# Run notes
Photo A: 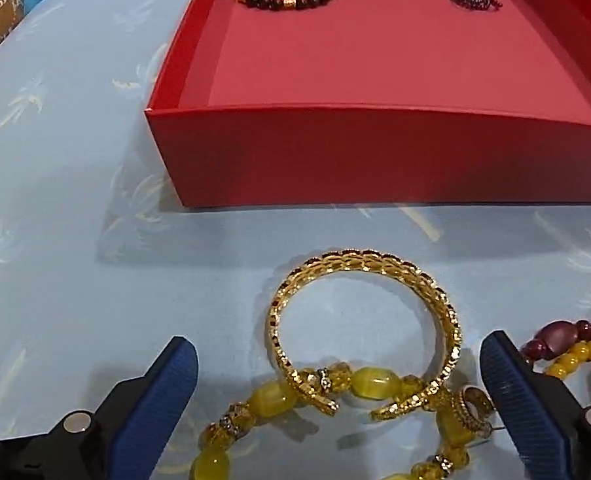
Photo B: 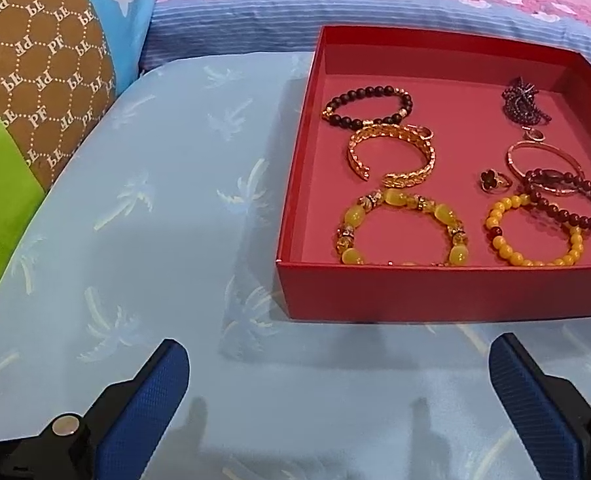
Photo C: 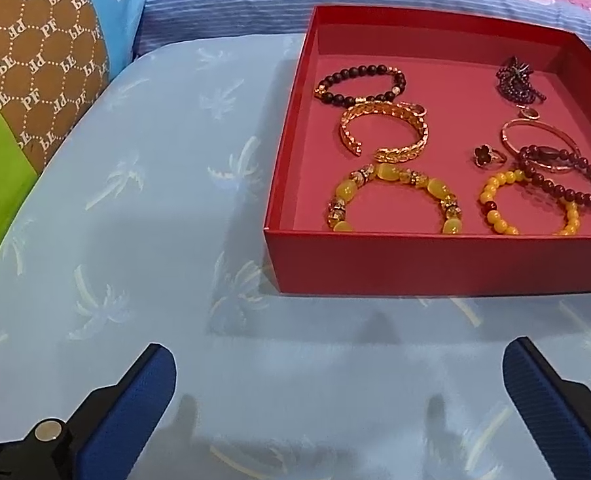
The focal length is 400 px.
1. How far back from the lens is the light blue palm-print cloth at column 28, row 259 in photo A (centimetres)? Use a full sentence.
In camera coordinates, the light blue palm-print cloth at column 28, row 259 in photo A has a depth of 14.0 cm.
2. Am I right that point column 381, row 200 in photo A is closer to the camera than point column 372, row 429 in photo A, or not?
no
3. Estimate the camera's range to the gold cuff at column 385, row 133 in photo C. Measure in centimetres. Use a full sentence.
The camera sees the gold cuff at column 385, row 133 in photo C at a depth of 25.6 cm.
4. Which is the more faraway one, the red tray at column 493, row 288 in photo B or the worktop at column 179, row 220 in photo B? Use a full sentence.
Between the red tray at column 493, row 288 in photo B and the worktop at column 179, row 220 in photo B, the object deeper in the scene is the worktop.
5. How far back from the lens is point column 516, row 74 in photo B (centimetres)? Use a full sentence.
The depth of point column 516, row 74 in photo B is 30.1 cm.
